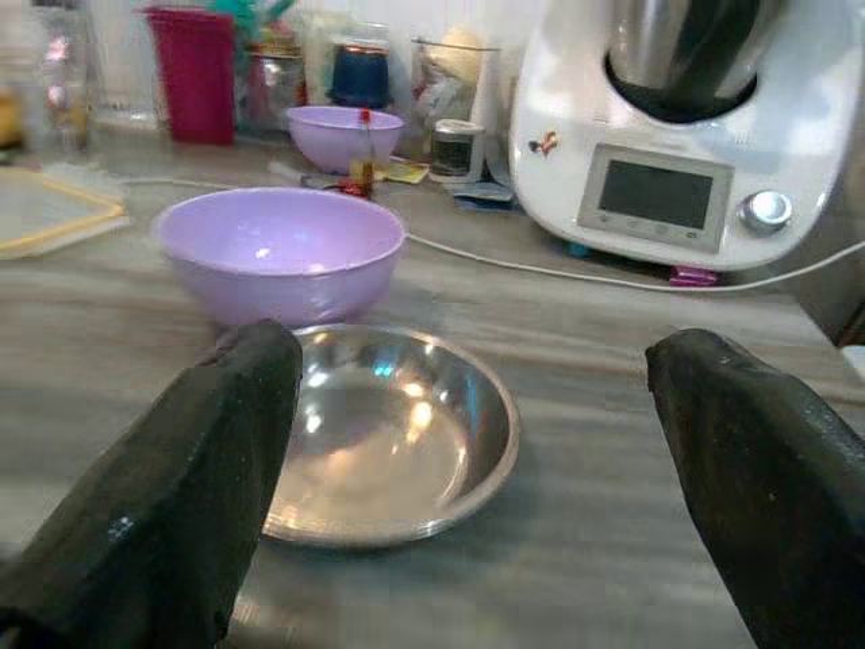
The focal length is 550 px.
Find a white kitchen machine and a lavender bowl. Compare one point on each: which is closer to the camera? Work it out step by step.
White kitchen machine: at (669, 129), depth ≈ 48.6 cm
Lavender bowl: at (280, 249), depth ≈ 36.0 cm
Compare the depths: 36.0 < 48.6
Closer to the camera: lavender bowl
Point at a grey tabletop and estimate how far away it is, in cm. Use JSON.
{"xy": [595, 542], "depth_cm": 21.3}
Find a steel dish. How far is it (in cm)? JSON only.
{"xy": [385, 433], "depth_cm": 24.9}
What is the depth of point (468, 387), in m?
0.253
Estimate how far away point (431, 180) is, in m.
0.674
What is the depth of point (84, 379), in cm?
27.5
